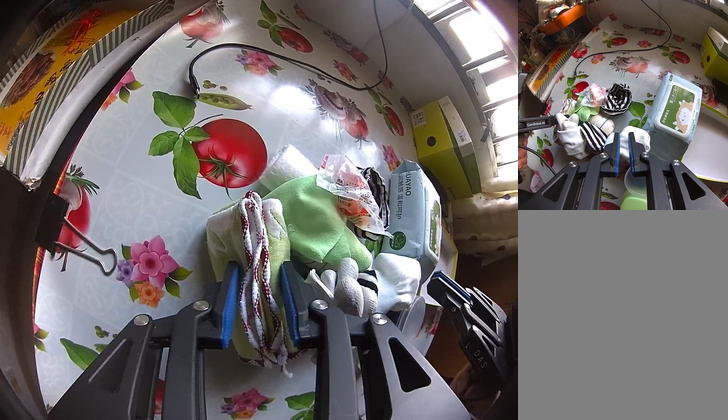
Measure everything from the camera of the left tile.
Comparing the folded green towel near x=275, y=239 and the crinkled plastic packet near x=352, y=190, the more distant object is the crinkled plastic packet.
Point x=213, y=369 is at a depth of 14 cm.
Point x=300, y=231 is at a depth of 13 cm.
